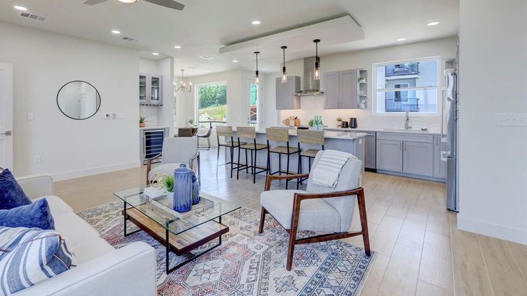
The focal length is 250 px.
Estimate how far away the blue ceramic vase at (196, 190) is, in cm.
226.2
